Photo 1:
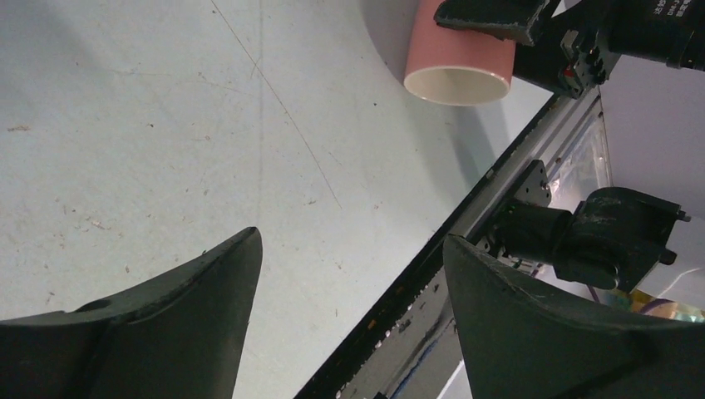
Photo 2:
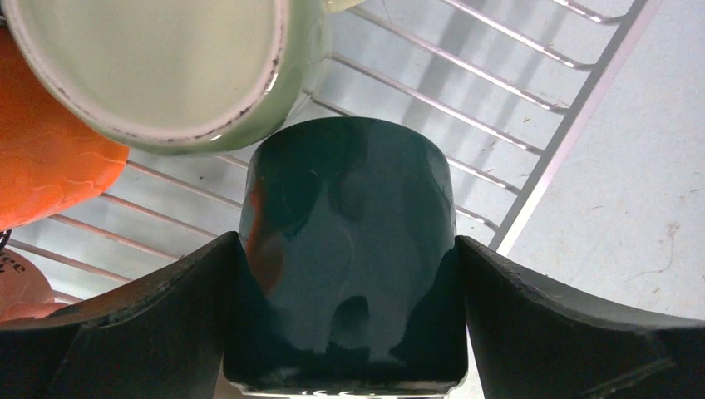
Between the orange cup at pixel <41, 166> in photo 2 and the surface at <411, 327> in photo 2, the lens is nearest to the surface at <411, 327> in photo 2.
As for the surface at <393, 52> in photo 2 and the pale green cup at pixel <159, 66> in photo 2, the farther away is the surface at <393, 52> in photo 2.
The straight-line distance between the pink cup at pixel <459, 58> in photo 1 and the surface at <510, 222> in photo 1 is 220 mm.
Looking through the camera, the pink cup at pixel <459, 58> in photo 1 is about 245 mm away.
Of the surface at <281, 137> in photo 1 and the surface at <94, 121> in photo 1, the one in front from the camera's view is the surface at <94, 121> in photo 1.
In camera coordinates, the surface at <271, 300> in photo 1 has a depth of 254 mm.
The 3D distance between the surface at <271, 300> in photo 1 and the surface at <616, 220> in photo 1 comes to 302 mm.
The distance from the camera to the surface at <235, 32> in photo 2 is 94 mm.
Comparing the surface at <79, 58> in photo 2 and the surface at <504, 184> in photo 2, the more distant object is the surface at <504, 184> in photo 2.
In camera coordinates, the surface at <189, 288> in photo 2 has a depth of 95 mm.
